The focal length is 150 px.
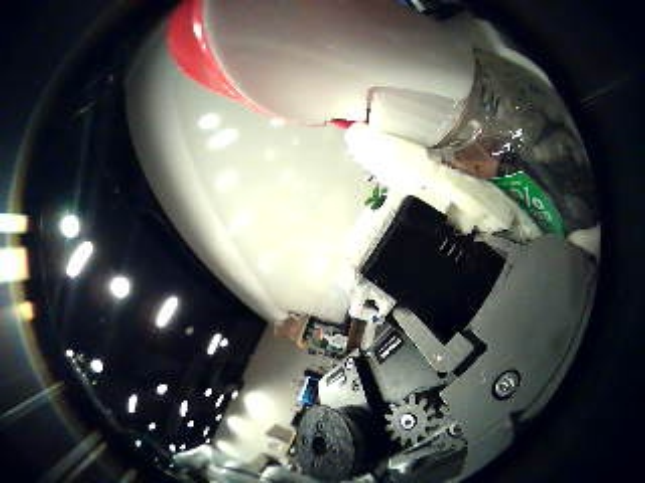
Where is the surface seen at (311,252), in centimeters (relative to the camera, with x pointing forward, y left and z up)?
(115.6, 6.7, -10.9)

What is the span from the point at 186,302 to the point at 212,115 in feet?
13.126

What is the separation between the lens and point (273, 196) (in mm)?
898

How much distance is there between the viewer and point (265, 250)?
1398 mm

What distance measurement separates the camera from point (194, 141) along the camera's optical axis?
2.465 feet

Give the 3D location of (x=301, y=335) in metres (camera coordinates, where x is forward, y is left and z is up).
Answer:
(2.153, 0.297, -1.527)

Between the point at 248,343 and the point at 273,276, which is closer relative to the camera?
the point at 273,276

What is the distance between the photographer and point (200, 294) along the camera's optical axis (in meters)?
3.144

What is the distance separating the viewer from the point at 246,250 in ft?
5.116

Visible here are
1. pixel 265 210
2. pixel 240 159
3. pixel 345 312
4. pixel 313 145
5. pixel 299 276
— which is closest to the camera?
pixel 313 145

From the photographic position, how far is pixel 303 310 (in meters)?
2.324

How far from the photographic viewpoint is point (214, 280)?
3.673m

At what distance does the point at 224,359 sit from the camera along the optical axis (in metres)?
3.595

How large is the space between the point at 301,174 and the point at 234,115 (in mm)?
486

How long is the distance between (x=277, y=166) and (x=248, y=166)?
0.202 meters

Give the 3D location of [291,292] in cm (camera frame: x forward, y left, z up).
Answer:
(191.2, 37.7, -71.2)

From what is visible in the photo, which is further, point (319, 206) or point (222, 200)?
point (222, 200)

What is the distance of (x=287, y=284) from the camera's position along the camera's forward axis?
1772 mm

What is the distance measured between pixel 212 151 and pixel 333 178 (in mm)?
824

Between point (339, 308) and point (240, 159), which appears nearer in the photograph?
point (240, 159)

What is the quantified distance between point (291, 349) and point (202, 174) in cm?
647.3

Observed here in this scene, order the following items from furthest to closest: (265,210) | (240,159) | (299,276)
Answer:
1. (299,276)
2. (265,210)
3. (240,159)

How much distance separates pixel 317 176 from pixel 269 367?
22.396 feet
